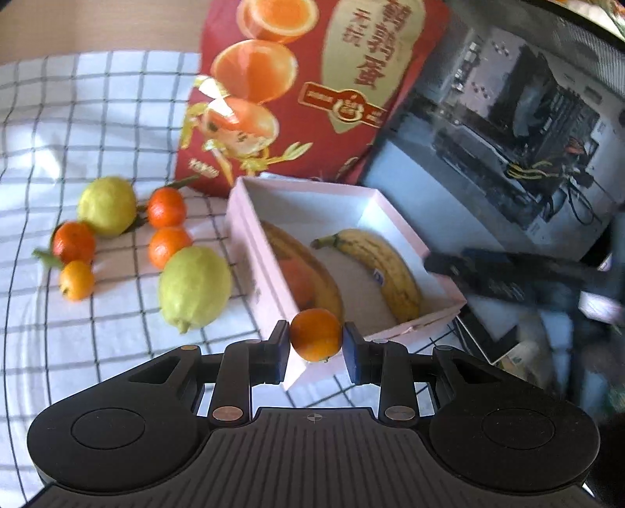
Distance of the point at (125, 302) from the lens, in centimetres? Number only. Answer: 21.5
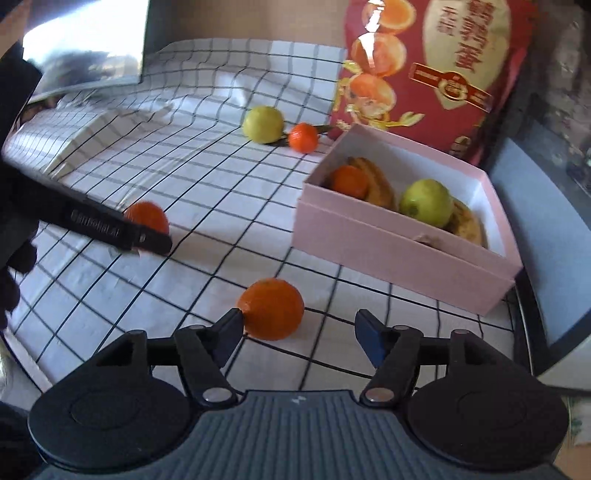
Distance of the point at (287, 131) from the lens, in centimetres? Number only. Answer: 44.1
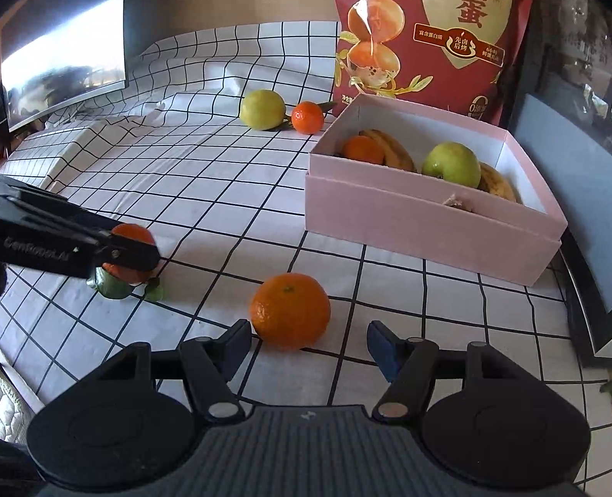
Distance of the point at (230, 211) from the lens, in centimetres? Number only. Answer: 25.0
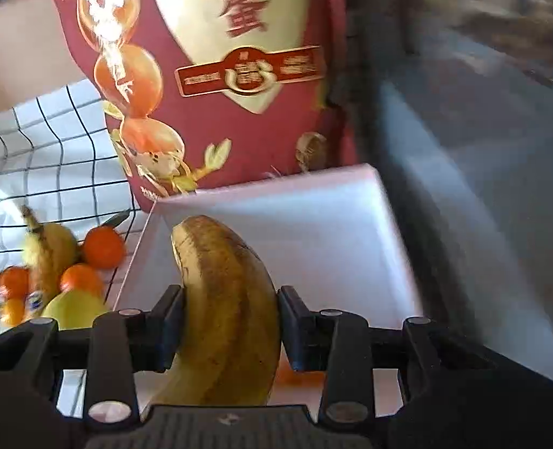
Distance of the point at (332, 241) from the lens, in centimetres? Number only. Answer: 35.8
